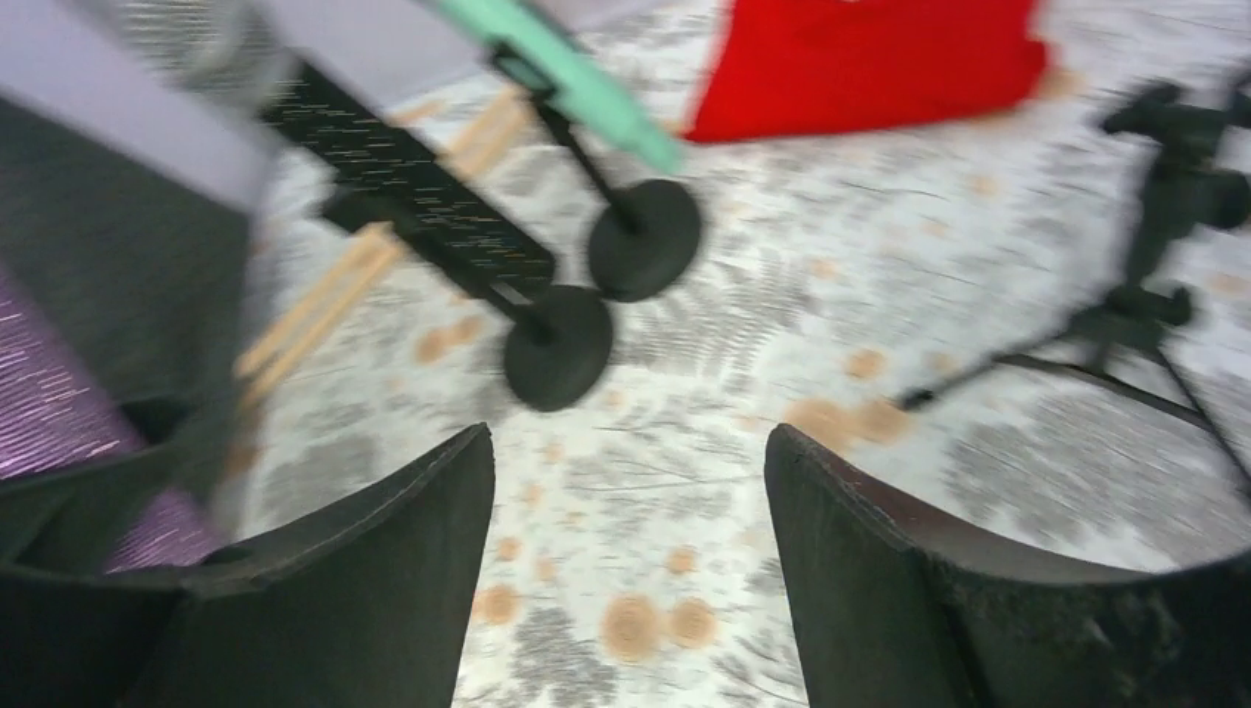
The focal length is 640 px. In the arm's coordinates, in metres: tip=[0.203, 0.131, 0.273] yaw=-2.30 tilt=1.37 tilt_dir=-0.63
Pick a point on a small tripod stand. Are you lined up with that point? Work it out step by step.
Small tripod stand: at (1192, 195)
Spot straight below the gripper: (842, 582)
Gap right in the image ≈ 0.154 m
Gap up in the image ≈ 0.085 m
Image right, in the arm's axes = (cos(yaw), sin(yaw)) = (cos(-2.30), sin(-2.30)) = (-0.666, -0.746)
Image up, in the arm's axes = (-sin(yaw), cos(yaw)) = (0.746, -0.666)
Move = gap right · image right + gap up · image up = 0.154 · (-0.666, -0.746) + 0.085 · (0.746, -0.666) = (-0.039, -0.171) m
Goal = tip + move = (0.203, 0.131) + (-0.039, -0.171) = (0.164, -0.040) m
Length of the move = √((-0.039)² + (-0.171)²) = 0.175 m
Lined up (within 0.02 m)? 0.175 ≥ 0.02, so no
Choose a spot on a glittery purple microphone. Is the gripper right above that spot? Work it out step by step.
Glittery purple microphone: at (62, 424)
Spot straight below the gripper: (842, 582)
Gap right in the image ≈ -0.217 m
Gap up in the image ≈ 0.033 m
Image right, in the arm's axes = (cos(yaw), sin(yaw)) = (cos(-2.30), sin(-2.30)) = (-0.666, -0.746)
Image up, in the arm's axes = (-sin(yaw), cos(yaw)) = (0.746, -0.666)
Move = gap right · image right + gap up · image up = -0.217 · (-0.666, -0.746) + 0.033 · (0.746, -0.666) = (0.169, 0.140) m
Goal = tip + move = (0.203, 0.131) + (0.169, 0.140) = (0.372, 0.271) m
Length of the move = √(0.169² + 0.140²) = 0.219 m
Lined up (within 0.02 m)? 0.219 ≥ 0.02, so no
